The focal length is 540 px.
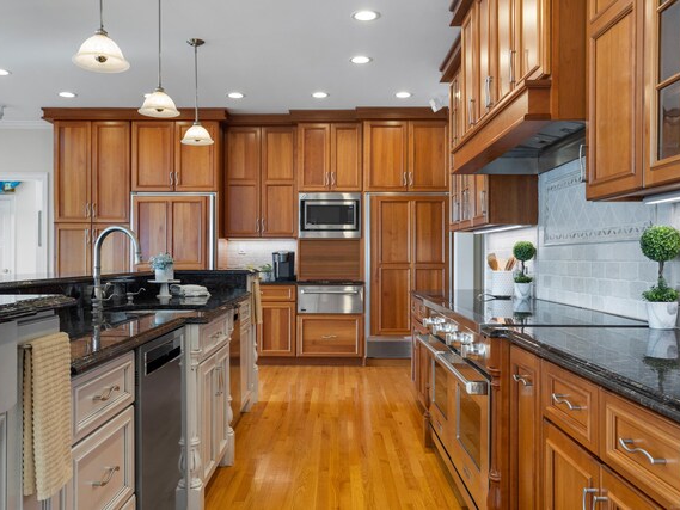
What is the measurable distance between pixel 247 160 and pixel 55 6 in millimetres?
2811

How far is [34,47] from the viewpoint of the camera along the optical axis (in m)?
4.01

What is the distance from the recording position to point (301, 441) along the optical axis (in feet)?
11.0

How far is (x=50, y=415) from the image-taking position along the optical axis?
1.08 meters

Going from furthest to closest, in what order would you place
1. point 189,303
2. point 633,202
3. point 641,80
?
point 189,303 → point 633,202 → point 641,80

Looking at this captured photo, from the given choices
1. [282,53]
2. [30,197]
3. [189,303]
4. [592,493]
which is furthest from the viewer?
[30,197]

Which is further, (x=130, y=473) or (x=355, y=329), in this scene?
(x=355, y=329)

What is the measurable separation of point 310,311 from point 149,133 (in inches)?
100

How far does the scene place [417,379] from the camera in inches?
147

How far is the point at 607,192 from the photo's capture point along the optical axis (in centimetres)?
178

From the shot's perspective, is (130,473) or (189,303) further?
(189,303)

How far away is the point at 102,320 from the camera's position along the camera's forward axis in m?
2.14

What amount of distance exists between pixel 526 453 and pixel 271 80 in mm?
3925

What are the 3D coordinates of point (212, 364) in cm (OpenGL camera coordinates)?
(-62, -53, -261)

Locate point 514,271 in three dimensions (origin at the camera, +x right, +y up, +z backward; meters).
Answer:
(1.07, -0.10, -3.34)

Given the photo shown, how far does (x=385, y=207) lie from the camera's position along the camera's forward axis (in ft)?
18.7

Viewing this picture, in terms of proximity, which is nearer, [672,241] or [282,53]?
[672,241]

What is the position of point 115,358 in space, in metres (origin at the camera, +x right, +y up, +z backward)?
(-0.65, -0.30, -1.55)

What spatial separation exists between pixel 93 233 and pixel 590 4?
527 cm

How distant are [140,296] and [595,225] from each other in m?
2.65

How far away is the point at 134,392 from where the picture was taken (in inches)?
67.9

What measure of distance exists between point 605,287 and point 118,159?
4.96m

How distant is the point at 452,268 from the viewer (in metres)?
5.70
